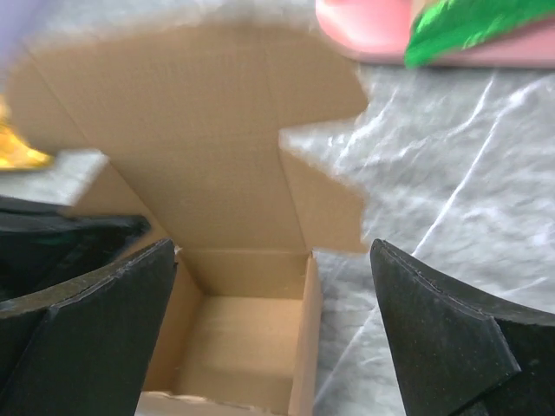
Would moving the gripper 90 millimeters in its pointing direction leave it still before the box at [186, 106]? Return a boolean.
False
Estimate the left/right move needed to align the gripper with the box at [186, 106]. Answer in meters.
Left by 0.041 meters.
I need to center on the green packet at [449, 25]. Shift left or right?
Right.
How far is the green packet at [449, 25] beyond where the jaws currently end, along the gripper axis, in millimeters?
Approximately 229 millimeters.
